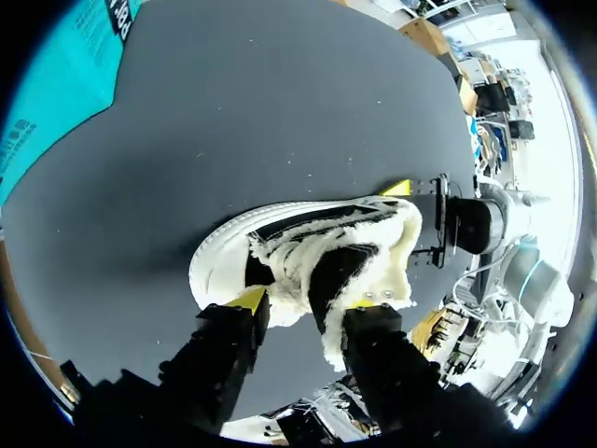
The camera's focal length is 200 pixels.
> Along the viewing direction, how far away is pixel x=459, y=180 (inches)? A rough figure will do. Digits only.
15
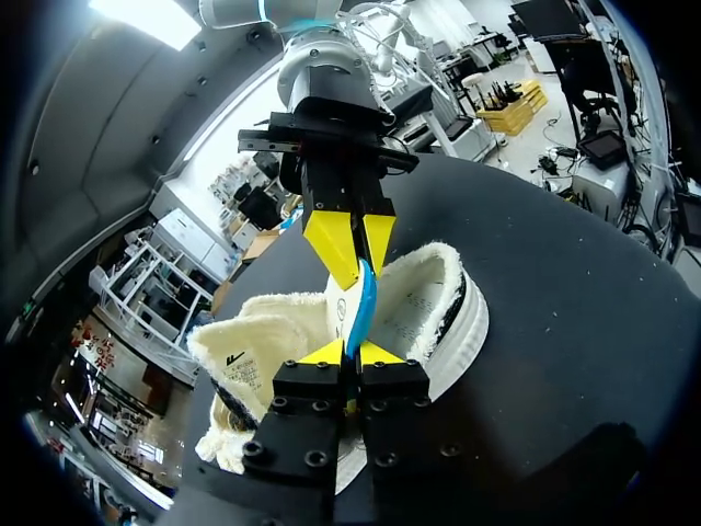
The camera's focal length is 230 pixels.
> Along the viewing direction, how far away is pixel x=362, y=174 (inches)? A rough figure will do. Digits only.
6
